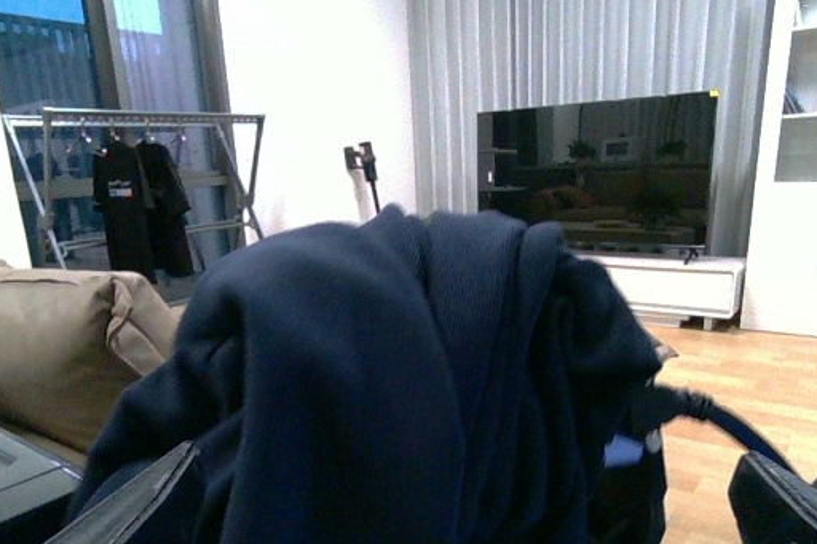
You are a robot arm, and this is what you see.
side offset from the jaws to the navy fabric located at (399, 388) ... 1.1 centimeters left
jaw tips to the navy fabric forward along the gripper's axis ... 3.2 centimeters
